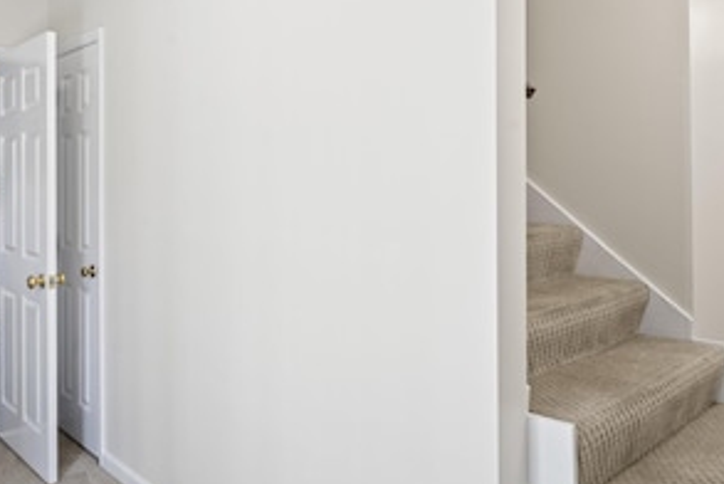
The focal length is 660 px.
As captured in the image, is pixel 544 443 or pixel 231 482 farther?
pixel 231 482

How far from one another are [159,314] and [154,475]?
67cm

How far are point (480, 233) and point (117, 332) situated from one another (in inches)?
80.8

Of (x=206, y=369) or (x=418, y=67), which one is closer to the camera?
(x=418, y=67)

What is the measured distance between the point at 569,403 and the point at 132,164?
77.5 inches

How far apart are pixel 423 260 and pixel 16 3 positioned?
3027 mm

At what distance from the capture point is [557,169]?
289cm

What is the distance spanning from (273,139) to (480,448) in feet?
3.56

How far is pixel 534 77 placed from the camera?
2898 millimetres

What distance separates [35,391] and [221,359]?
4.12ft

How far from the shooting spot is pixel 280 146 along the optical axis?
80.7 inches

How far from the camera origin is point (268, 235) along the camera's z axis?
2.12 metres

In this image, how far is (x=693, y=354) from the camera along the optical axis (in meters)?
2.35

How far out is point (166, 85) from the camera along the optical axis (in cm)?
256

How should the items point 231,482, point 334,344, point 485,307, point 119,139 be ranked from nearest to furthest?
1. point 485,307
2. point 334,344
3. point 231,482
4. point 119,139

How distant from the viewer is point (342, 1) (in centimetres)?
181

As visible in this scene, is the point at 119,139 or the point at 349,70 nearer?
the point at 349,70

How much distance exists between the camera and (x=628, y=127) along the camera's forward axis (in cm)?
260

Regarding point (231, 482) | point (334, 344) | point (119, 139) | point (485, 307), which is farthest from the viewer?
point (119, 139)

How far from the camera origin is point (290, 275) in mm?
2056

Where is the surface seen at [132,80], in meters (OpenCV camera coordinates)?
(-1.00, -0.71, 2.78)

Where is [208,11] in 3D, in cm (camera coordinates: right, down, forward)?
(-56, -84, 230)

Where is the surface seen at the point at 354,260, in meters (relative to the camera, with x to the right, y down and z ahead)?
(-0.02, 0.04, 1.85)
